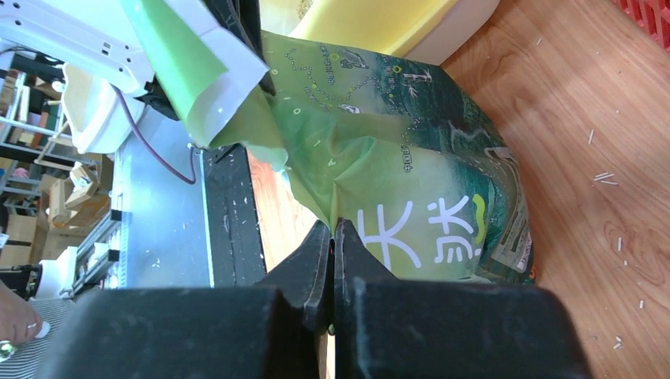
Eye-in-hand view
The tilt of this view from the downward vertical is 42 degrees.
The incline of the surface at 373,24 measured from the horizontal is 73 degrees.
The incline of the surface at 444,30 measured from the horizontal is 73 degrees.
